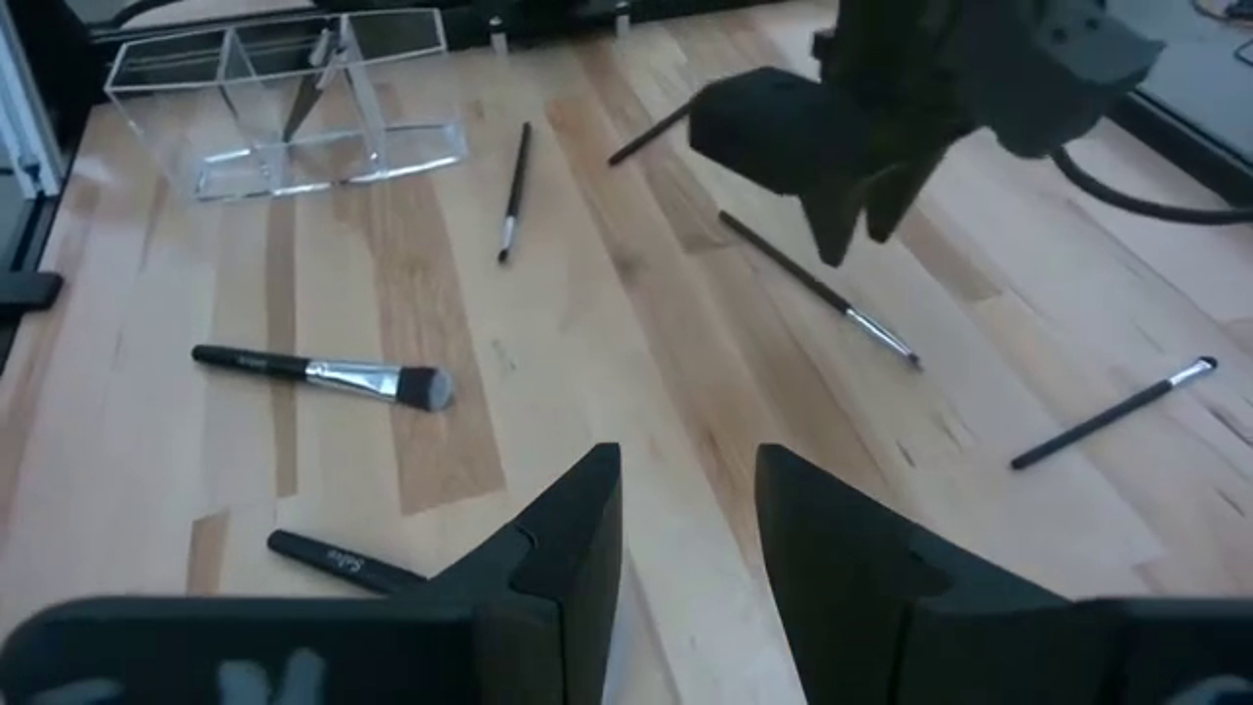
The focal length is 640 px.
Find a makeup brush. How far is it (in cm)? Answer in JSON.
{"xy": [406, 384], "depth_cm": 30.5}
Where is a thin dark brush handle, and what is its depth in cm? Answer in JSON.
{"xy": [1156, 392], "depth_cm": 31.7}
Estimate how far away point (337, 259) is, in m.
0.370
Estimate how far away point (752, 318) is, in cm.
34.7
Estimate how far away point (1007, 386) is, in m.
0.321
